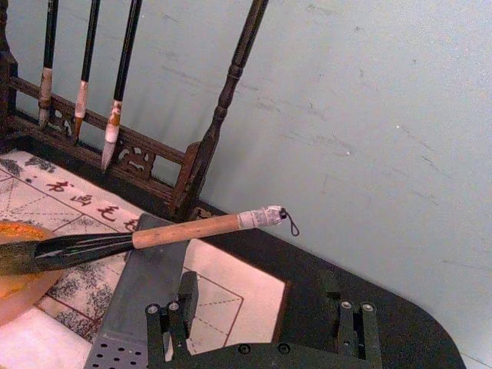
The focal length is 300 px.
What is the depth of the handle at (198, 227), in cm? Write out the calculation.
Physical size ≈ 11.2 cm
Edges: (132, 240), (280, 213)
Size in pixels = √((280 − 132)² + (240 − 213)²) = 150 px
Depth = focal length × physical size / size in pixels = 300 × 11.2 / 150 = 22.4 cm
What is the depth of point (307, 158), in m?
0.401
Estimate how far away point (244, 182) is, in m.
0.439
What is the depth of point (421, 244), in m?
0.398
